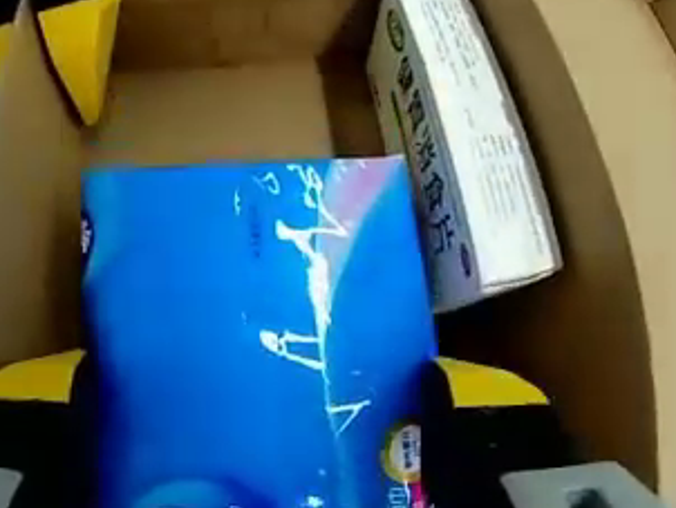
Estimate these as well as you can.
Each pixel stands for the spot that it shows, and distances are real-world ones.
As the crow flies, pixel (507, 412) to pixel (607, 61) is 11.6 centimeters.
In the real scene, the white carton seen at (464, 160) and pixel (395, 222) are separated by 2.7 centimeters, point to point.
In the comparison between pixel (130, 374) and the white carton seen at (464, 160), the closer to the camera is pixel (130, 374).
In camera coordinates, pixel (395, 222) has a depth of 13.1 centimeters.
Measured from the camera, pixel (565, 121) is 11.9 centimeters away.
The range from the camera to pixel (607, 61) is 13.2 centimeters.
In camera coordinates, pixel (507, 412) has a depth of 9.2 centimeters.
